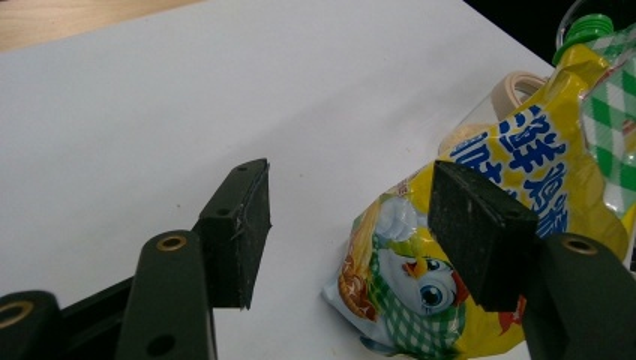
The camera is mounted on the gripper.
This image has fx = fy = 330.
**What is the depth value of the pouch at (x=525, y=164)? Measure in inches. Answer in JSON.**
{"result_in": 5.6}

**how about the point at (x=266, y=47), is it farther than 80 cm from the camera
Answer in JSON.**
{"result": false}

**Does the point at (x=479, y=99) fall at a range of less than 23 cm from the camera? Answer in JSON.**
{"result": false}

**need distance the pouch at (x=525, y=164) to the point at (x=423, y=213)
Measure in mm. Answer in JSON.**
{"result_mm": 52}

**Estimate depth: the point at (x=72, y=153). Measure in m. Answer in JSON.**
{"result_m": 0.220}

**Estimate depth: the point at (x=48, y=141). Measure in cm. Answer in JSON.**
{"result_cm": 21.9}

